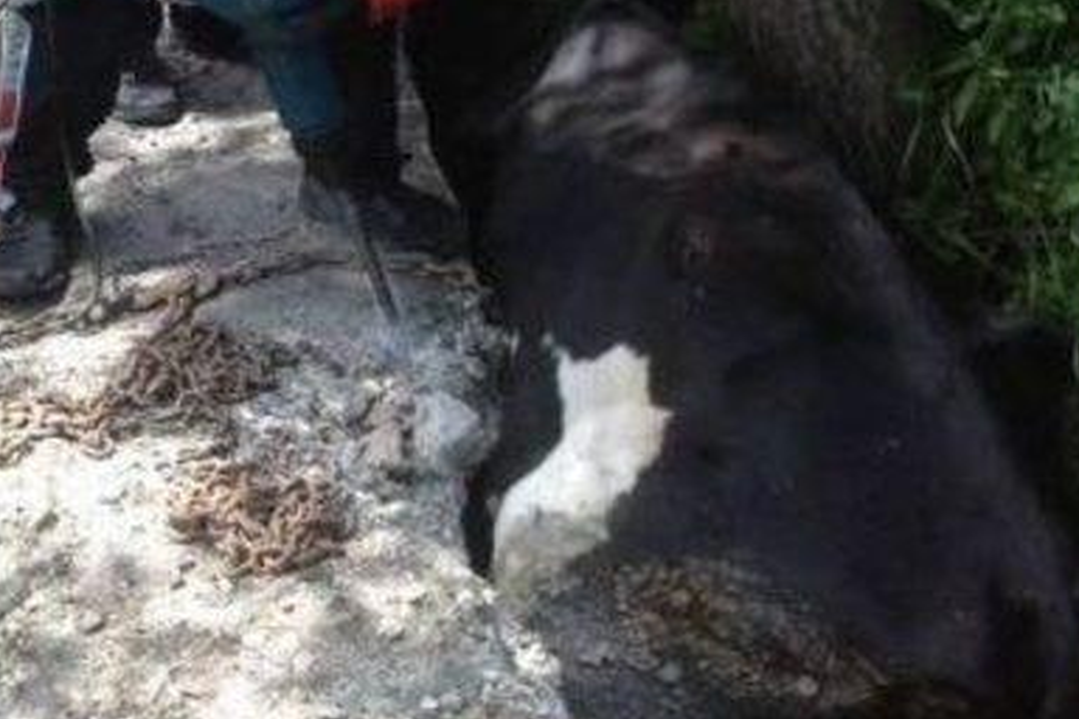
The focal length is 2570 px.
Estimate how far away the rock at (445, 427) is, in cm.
388.9
